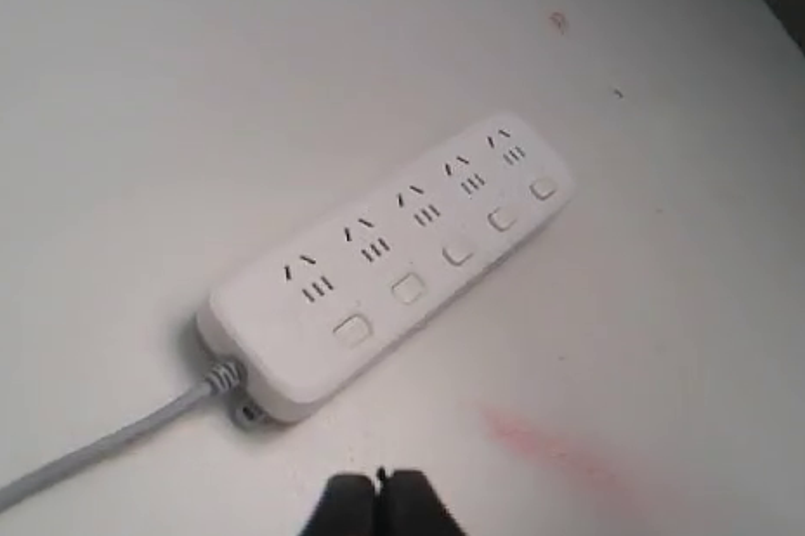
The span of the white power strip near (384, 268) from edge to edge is 0.071 m.
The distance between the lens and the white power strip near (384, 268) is 0.427 m.
